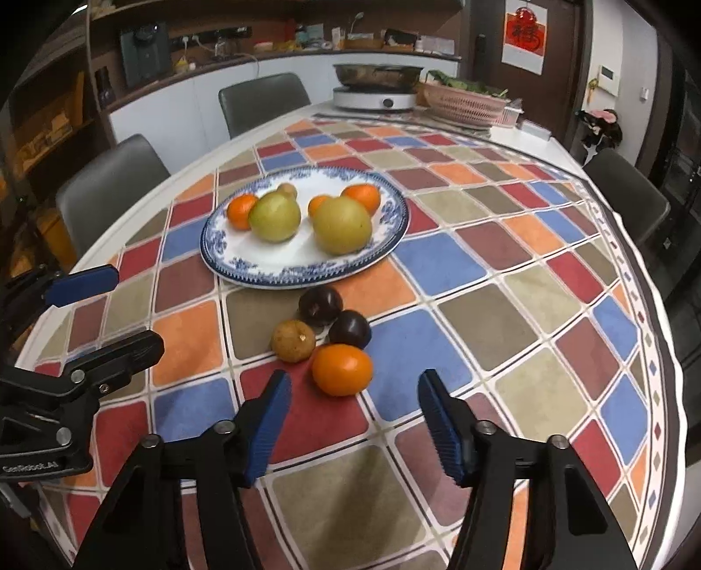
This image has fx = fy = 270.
Would someone who claims the small orange fruit at (242,204) lies left of the image centre be mistaken?
No.
Which way should the small orange fruit at (242,204) slide to get farther from the centre of the photo, right or left?
Left.
